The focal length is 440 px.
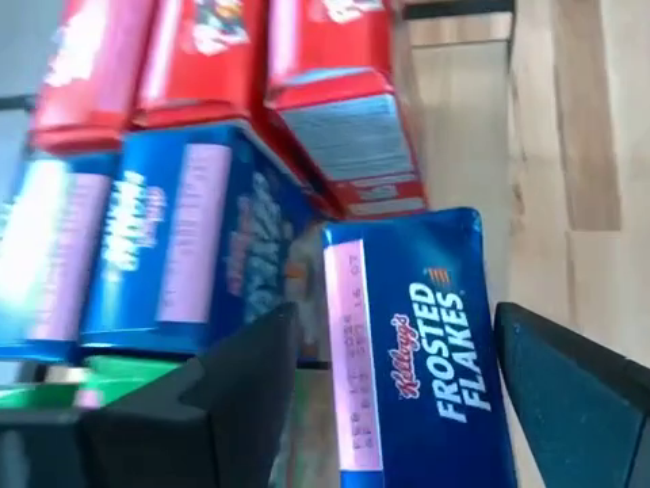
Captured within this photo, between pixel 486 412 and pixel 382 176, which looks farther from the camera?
pixel 382 176

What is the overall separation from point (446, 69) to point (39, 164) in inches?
8.26

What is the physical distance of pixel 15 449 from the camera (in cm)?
3.8

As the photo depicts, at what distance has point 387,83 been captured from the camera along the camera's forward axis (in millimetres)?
131

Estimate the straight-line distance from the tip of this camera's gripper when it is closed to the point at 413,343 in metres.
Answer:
0.012

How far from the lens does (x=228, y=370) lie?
2.74 inches

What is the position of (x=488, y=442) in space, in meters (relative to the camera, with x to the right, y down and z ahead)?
(0.035, 0.043, 0.091)

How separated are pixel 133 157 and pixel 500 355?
11.9 centimetres

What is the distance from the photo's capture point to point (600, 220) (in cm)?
33.7

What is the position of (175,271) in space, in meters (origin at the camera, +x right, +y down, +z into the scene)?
(-0.040, 0.008, 0.123)

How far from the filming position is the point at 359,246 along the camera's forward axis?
0.333ft

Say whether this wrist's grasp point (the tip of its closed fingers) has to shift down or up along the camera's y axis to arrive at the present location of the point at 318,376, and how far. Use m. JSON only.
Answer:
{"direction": "down", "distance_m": 0.036}

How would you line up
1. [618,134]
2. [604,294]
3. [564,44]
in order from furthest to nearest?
[564,44]
[618,134]
[604,294]

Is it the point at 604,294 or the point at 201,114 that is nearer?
the point at 201,114

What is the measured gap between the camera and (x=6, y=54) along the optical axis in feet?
6.953

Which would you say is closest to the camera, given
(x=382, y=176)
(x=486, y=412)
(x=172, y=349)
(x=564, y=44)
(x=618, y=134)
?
(x=486, y=412)

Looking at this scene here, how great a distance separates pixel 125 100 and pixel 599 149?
36.2cm

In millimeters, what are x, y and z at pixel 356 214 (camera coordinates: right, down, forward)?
(17, -15, 230)

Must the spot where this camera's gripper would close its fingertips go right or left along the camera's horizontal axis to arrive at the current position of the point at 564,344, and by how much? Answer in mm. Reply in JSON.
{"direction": "right", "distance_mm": 25}

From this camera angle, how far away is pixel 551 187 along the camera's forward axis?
35.7cm

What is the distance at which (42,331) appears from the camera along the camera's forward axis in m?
0.134

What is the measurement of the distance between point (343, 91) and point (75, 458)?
11.8 cm

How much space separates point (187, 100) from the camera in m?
0.141

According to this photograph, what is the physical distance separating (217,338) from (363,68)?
0.289 ft

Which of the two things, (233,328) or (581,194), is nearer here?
(233,328)

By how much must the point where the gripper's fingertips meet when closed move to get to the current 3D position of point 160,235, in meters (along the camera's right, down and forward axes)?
(-0.066, -0.022, 0.020)

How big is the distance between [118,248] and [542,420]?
118 millimetres
